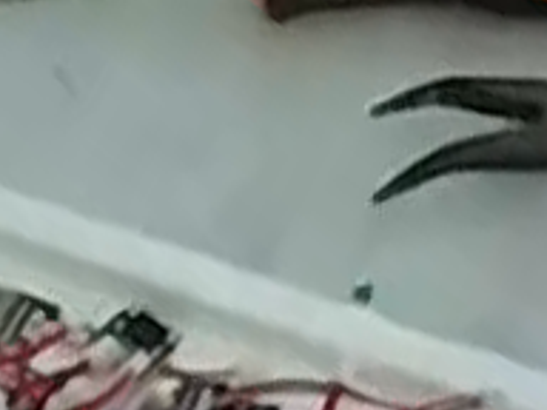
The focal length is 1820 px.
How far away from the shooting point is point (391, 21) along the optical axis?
38.4 centimetres

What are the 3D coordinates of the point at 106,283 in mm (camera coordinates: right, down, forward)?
(-29, 14, 329)

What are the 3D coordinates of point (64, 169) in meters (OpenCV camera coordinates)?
(-0.042, -0.007, 0.376)

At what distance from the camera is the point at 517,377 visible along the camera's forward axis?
0.310 meters

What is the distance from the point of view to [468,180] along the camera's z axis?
357mm

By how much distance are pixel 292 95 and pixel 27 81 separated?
0.178 ft

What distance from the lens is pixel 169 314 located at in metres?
0.327

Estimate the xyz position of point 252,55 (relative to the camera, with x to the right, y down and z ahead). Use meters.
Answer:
(-0.004, -0.031, 0.383)

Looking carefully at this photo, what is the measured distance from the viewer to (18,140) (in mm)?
380

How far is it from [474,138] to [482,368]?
68 millimetres

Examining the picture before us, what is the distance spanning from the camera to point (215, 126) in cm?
37.7

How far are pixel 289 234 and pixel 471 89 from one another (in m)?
0.047

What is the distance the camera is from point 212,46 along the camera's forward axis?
383mm

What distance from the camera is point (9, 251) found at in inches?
13.20

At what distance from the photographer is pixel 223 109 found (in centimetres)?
37.8

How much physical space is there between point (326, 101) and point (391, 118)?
15 mm
